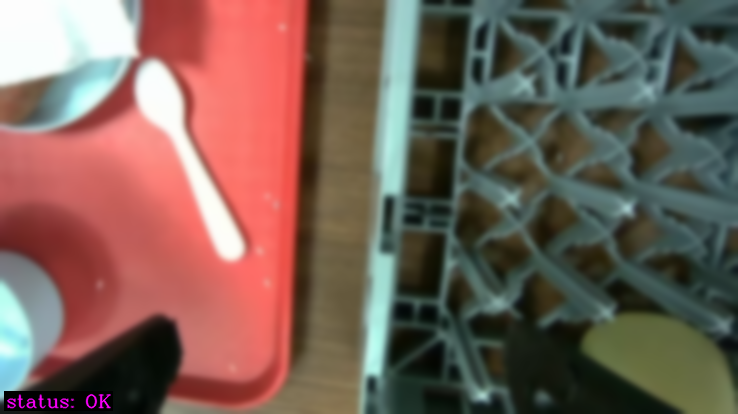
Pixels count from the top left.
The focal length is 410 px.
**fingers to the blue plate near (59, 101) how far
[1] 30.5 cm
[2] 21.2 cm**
1

